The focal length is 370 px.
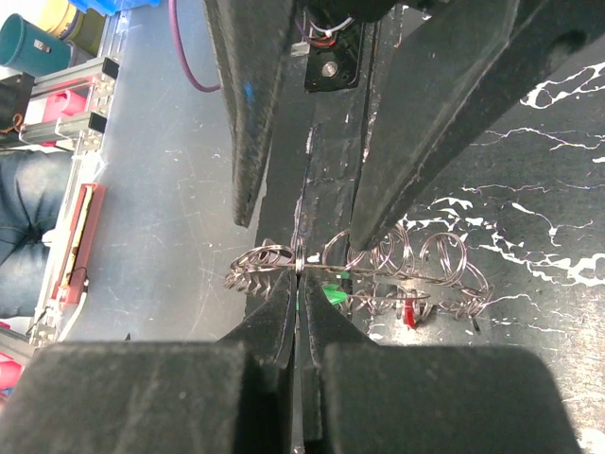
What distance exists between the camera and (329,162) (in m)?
0.43

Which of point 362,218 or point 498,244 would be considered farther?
point 498,244

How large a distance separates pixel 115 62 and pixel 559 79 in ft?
2.31

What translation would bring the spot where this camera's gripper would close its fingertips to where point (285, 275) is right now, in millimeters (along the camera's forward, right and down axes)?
(-12, -5, -3)

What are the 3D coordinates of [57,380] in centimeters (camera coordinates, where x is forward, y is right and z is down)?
(3.1, -2.1, 1.3)

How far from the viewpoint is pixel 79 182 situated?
67.2 centimetres

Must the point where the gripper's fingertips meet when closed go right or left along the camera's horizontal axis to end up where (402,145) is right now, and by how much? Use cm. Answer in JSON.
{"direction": "right", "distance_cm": 3.0}

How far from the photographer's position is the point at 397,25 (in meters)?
0.42

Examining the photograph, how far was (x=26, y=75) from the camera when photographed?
2.632 feet

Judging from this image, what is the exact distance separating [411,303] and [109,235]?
1.619ft

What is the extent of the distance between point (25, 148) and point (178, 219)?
1.863 feet

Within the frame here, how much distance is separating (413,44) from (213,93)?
19.32 inches

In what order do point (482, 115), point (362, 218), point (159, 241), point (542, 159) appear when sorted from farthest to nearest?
point (159, 241) → point (542, 159) → point (362, 218) → point (482, 115)

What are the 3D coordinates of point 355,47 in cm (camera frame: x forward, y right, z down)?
(43.5, 6.2, -21.6)

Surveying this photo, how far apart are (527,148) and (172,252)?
441 mm

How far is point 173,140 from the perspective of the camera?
0.57m

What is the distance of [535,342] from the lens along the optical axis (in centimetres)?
29.7

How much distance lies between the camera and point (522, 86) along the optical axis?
0.08 metres

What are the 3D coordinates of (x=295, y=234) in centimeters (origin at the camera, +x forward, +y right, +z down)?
(42.8, -0.9, 0.4)

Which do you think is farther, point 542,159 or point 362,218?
point 542,159

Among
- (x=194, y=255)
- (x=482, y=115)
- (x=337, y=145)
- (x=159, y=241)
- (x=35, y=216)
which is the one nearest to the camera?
(x=482, y=115)

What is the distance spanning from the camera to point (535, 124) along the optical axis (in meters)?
0.33

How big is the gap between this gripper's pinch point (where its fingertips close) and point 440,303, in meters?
0.23

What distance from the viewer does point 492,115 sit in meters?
0.09

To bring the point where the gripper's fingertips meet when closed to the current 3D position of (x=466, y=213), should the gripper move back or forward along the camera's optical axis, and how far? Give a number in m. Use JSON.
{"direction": "forward", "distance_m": 0.192}

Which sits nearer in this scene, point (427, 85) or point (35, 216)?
point (427, 85)

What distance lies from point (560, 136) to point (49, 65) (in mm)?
2127
